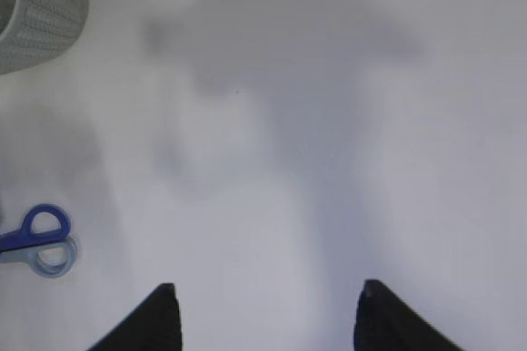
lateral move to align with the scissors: Left 17.1cm.
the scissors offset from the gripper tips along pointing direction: 18.6cm.
